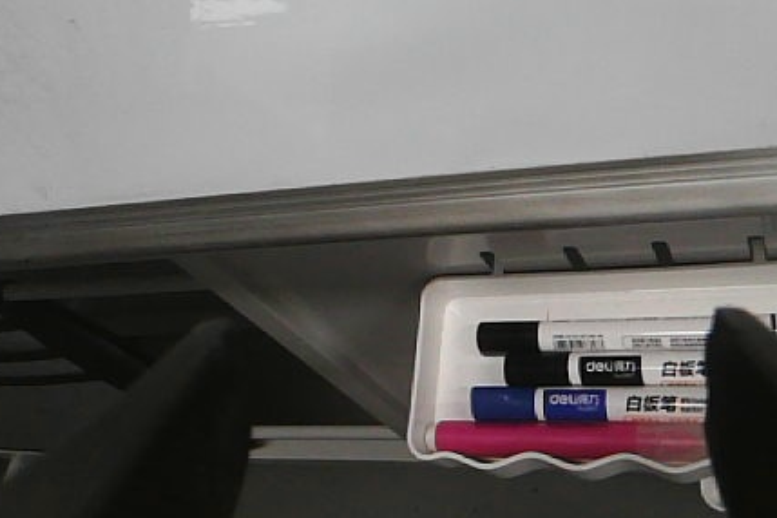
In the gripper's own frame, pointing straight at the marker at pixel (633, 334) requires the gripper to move down.
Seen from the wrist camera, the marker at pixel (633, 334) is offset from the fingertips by 7.5 cm right.
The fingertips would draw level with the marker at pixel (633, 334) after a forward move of 24.5 cm.
